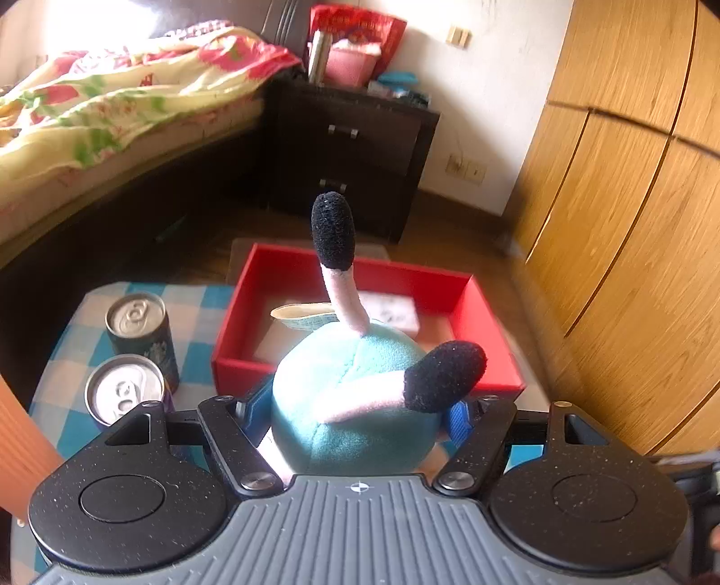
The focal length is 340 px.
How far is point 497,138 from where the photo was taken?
1208 mm

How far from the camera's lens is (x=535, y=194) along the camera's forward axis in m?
1.079

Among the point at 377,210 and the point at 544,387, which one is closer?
the point at 544,387

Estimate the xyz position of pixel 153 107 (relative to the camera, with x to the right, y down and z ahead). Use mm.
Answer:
(-402, -386, 484)

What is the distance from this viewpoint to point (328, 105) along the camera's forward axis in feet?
2.942

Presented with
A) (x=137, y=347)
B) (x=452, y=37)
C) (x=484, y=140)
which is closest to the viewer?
(x=137, y=347)

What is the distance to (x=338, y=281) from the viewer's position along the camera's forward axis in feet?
0.335

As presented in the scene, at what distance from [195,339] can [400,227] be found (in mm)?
907

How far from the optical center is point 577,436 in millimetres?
76

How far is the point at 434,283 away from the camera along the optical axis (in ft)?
1.399

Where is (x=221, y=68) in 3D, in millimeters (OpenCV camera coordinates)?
(-405, -699, 754)

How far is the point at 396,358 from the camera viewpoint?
4.30 inches

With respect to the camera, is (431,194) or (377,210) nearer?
(377,210)

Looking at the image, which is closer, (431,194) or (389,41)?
(389,41)

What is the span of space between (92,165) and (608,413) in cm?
100.4

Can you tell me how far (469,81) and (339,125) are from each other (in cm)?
63.3

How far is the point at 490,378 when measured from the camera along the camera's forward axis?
0.345 meters

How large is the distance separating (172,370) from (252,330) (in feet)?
0.337

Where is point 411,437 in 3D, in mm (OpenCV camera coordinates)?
(17, 44, 104)

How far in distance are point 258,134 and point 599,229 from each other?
1.033 m

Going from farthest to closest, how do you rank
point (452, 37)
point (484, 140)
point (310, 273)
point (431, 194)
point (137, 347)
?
point (431, 194) > point (484, 140) > point (452, 37) > point (310, 273) > point (137, 347)

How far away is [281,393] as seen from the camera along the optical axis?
0.108 m

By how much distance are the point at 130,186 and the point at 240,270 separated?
0.989 feet
